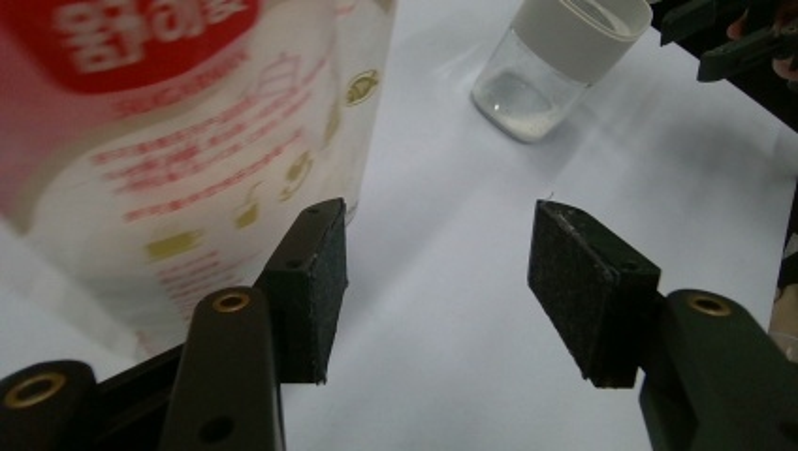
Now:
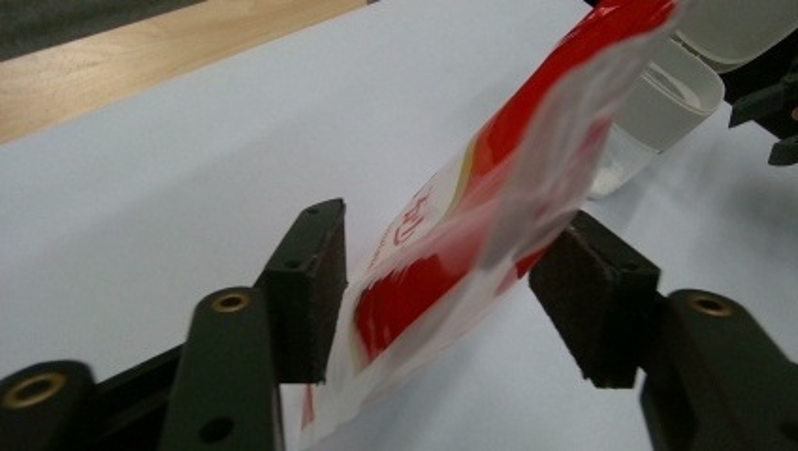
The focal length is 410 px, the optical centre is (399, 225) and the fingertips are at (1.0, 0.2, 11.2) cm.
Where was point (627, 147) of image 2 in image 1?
[555, 83]
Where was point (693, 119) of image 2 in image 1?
[619, 46]
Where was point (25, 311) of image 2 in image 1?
out of view
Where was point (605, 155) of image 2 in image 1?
[533, 93]
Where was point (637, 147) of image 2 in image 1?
[564, 82]
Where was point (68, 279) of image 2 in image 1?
out of view
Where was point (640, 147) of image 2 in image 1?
[568, 82]
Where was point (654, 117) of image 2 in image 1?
[576, 45]
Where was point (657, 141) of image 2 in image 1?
[585, 74]
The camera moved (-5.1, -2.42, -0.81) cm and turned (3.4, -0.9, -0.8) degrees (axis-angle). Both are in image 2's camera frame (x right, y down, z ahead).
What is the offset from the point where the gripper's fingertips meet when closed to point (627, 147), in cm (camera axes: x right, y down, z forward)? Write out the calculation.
Match in image 1: (555, 83)
Lens distortion: small
Without the rotation = (555, 83) rotated by (-3.4, 0.9, 0.8) degrees = (561, 111)
Shift in x = 561 − 627 = -66 px
Pixels from centre = 561 − 399 = 162 px
Depth = (focal length × move right − pixels from centre × move ahead) ÷ shift = (410 × (-5.1) − 162 × (-0.81)) ÷ (-66) = (-2091 − (-131.22)) ÷ (-66) = -1959.78 ÷ (-66) = 29.7 cm
Right of the camera ≈ 16.7 cm
Down from the camera ≈ -5.7 cm
From the fingertips = (right, down, depth) − fingertips = (16.7, -5.7, 29.7) − (1.0, 0.2, 11.2) = (15.7, -5.9, 18.5) cm
Between the fingers? no
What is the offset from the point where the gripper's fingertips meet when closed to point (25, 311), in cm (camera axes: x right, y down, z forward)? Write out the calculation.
Match in image 1: out of view, so can't triangulate
Estimated depth ≈ 18.3 cm
Right of the camera ≈ -16.9 cm
Down from the camera ≈ 3.8 cm
From the fingertips = (right, down, depth) − fingertips = (-16.9, 3.8, 18.3) − (1.0, 0.2, 11.2) = (-17.9, 3.6, 7.1) cm
Between the fingers? no
